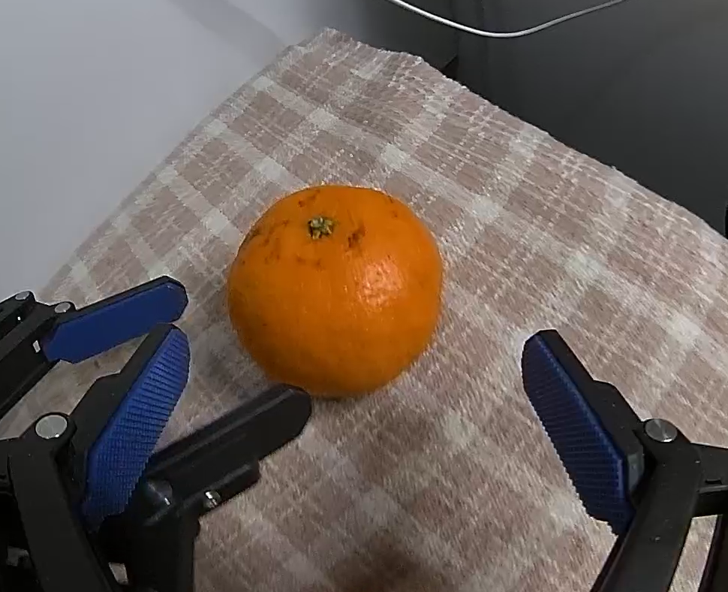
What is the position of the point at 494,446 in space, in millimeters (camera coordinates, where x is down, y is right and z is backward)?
(53, 44, -149)

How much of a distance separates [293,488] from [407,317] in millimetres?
79

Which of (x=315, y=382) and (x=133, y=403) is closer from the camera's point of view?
(x=133, y=403)

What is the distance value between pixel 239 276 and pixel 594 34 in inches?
11.24

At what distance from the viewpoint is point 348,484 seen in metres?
0.156

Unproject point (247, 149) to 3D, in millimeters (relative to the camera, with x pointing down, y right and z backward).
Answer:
(-76, -62, -229)

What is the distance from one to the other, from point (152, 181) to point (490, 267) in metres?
0.187

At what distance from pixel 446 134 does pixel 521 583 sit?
0.188 m

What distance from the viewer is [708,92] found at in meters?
0.216

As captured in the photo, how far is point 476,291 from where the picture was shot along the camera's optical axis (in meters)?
0.171

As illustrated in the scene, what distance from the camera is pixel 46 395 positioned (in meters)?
0.198

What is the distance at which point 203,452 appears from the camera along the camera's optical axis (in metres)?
0.100

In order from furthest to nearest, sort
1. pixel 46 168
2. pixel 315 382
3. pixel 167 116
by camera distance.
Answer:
pixel 167 116 → pixel 46 168 → pixel 315 382

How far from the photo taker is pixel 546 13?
0.889 feet

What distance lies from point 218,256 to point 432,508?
142mm

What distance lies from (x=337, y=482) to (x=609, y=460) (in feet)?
0.351

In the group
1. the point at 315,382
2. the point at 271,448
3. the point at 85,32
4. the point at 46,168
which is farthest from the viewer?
the point at 46,168

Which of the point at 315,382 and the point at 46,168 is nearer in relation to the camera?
the point at 315,382

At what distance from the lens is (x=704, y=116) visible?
9.15 inches

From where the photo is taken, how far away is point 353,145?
0.212m

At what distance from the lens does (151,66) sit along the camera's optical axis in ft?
0.673

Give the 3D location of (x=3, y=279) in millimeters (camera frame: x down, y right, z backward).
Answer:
(2, -211, -212)

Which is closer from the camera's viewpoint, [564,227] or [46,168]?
[564,227]
